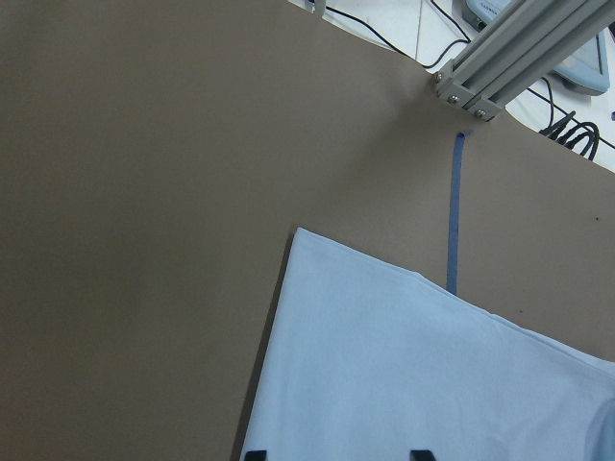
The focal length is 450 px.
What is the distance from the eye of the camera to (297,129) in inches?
13.98

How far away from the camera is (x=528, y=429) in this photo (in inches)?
13.34

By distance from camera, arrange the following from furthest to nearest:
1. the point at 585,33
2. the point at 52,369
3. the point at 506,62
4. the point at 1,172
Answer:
the point at 506,62
the point at 585,33
the point at 1,172
the point at 52,369

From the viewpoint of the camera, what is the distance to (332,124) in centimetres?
37.2

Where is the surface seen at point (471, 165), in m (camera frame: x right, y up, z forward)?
(0.154, 0.064, 0.423)

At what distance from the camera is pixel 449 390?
324mm

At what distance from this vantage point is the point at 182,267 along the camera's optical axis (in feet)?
0.914

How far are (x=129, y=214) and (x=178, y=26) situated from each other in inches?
6.42

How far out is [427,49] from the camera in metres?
0.640

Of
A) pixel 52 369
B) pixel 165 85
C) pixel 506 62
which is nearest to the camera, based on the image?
pixel 52 369

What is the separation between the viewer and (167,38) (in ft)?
1.104

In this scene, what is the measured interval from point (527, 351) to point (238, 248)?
0.252 m

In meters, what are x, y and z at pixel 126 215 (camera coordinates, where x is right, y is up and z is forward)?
(-0.112, 0.011, 0.276)

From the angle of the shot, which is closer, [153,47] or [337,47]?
[153,47]

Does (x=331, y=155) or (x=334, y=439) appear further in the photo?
(x=331, y=155)

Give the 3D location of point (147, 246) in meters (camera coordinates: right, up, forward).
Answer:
(-0.099, -0.008, 0.275)

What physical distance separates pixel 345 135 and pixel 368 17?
32.6 cm

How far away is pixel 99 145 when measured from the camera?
0.937 feet

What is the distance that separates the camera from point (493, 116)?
444 mm

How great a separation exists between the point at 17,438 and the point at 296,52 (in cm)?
33.4

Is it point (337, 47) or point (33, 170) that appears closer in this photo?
point (33, 170)

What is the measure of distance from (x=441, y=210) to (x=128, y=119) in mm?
258

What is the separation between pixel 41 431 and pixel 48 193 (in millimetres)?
131
